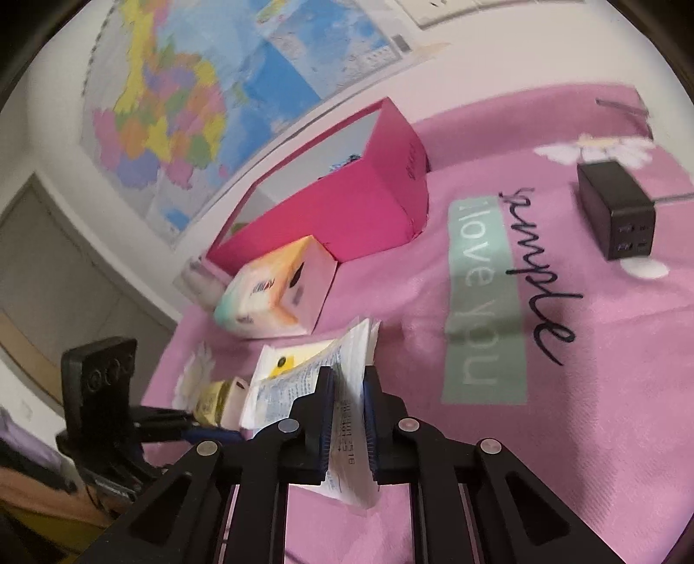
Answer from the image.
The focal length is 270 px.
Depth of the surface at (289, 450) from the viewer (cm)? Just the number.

7.0

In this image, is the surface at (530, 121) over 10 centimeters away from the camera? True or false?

True

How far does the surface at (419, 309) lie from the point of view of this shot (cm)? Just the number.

18.1

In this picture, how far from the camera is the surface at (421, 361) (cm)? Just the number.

15.6

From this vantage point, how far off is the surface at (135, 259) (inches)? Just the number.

39.4

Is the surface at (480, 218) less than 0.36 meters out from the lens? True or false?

True

